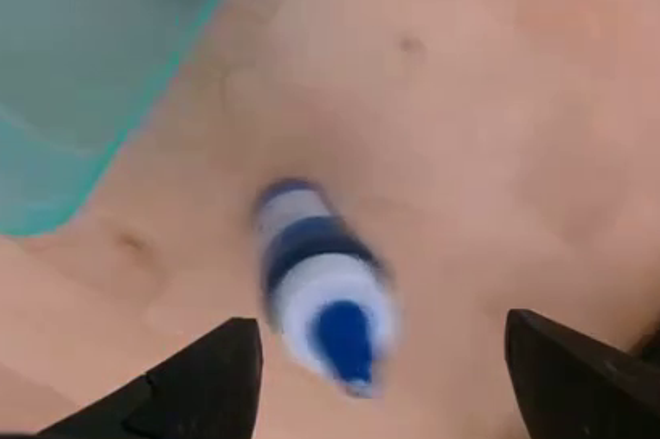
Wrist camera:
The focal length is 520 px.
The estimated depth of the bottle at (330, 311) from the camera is 12.3 cm.
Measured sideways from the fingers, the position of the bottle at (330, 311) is 1.2 cm left.
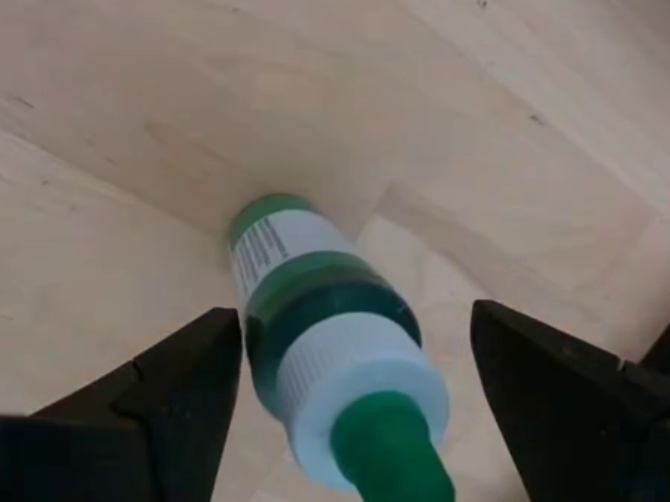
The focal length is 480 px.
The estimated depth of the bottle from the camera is 7.6 cm.
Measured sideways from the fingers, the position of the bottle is 0.5 cm left.
